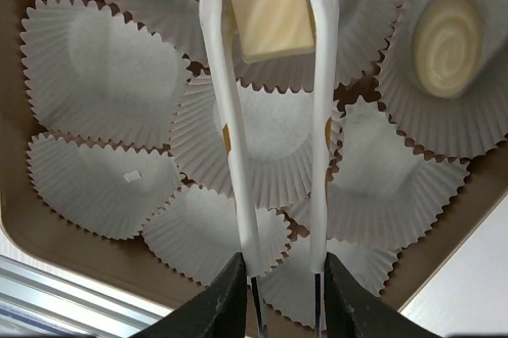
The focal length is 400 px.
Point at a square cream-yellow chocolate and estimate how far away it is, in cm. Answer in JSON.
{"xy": [270, 13], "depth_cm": 11.9}
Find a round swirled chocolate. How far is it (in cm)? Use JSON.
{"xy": [450, 44], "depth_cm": 15.0}
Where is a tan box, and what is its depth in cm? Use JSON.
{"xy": [6, 206], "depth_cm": 17.7}
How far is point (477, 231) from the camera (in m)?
0.219
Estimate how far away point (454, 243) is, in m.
0.163
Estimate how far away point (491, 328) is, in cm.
26.1
